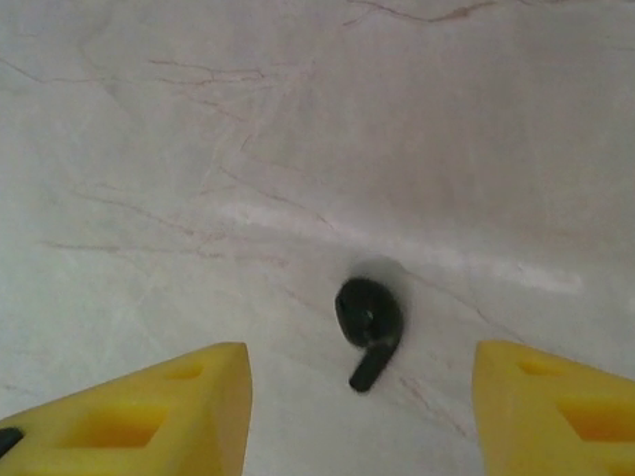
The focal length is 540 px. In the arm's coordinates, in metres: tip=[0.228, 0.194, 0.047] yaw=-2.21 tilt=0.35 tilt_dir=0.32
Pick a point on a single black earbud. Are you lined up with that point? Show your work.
Single black earbud: at (369, 327)
Spot straight below the gripper: (404, 275)
Offset right in the image ≈ -0.006 m
Offset up in the image ≈ -0.009 m
Image right, in the arm's axes = (cos(yaw), sin(yaw)) = (cos(-2.21), sin(-2.21)) = (-0.597, -0.803)
Image up, in the arm's axes = (-sin(yaw), cos(yaw)) = (0.803, -0.597)
Move = offset right * image right + offset up * image up = -0.006 * (-0.597, -0.803) + (-0.009) * (0.803, -0.597) = (-0.004, 0.010) m
Goal = tip + move = (0.228, 0.194) + (-0.004, 0.010) = (0.224, 0.204) m
Distance to move = sqrt((-0.004)^2 + 0.010^2) = 0.011 m
Lined up (within 0.02 m)? 0.011 < 0.02, so yes
